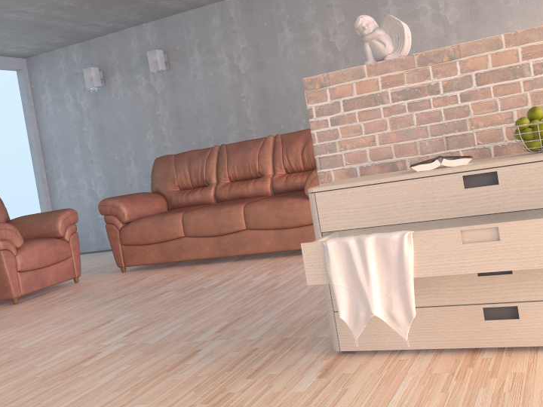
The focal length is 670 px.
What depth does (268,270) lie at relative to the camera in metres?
4.61

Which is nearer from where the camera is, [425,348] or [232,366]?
[425,348]

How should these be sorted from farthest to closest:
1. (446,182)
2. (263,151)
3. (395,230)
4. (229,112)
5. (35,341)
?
(229,112)
(263,151)
(35,341)
(395,230)
(446,182)

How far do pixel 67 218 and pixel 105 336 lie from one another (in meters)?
2.33

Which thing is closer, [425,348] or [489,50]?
[425,348]

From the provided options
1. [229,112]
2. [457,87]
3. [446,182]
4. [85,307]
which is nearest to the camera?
[446,182]

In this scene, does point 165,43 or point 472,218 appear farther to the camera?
point 165,43

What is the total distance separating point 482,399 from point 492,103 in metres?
1.17

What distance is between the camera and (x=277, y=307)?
11.2 ft

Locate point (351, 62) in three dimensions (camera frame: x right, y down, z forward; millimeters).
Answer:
(763, -1355, 6456)

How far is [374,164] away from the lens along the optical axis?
2757 mm

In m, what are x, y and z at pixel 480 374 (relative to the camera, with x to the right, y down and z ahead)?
(0.62, 0.51, 2.05)

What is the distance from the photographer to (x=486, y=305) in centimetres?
220

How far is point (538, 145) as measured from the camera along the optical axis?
2275mm

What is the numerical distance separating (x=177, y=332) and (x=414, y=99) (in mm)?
1537

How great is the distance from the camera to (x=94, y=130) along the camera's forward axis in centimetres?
774

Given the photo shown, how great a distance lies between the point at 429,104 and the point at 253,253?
274cm

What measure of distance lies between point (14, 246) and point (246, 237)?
68.4 inches

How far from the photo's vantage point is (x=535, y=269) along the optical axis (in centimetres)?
213

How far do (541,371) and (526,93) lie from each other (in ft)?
3.42

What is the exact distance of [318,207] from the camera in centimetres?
239

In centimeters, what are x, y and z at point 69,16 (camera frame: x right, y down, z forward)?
(-199, -184, 648)

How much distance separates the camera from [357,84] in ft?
9.00
